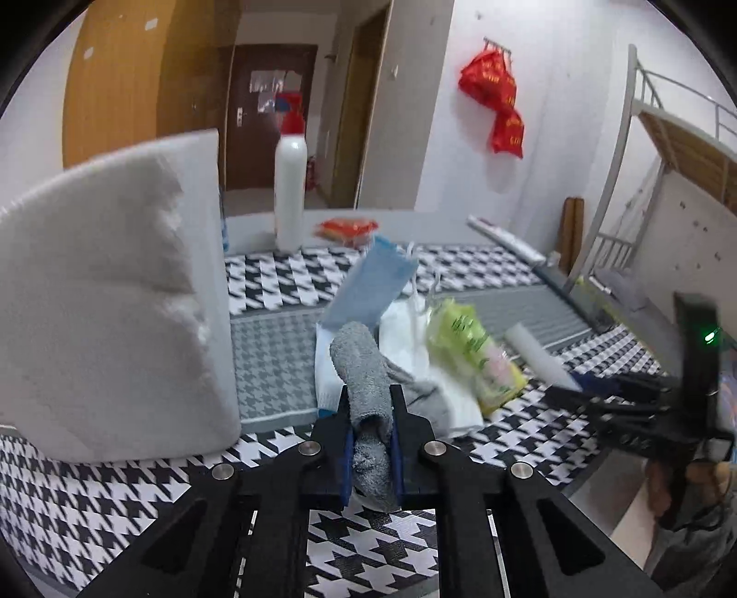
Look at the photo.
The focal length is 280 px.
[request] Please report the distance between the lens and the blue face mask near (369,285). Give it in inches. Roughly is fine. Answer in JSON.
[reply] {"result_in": 8}
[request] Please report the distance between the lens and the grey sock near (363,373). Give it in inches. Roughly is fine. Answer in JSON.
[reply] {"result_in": 4}
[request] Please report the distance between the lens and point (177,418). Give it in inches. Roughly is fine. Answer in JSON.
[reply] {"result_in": 4}
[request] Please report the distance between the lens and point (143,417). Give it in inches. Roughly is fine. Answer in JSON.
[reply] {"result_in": 4}
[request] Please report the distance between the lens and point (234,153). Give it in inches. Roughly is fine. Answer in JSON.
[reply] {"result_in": 112}
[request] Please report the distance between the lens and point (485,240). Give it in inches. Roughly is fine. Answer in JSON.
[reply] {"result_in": 20}
